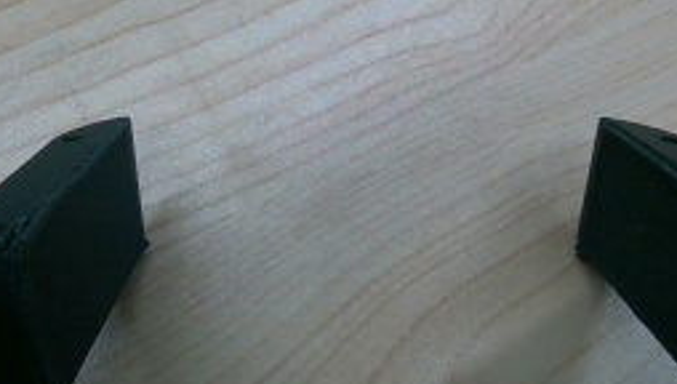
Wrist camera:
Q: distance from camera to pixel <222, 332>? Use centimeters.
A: 9.4 cm
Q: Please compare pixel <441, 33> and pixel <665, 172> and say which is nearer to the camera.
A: pixel <665, 172>
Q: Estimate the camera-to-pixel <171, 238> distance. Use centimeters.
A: 9.9 cm
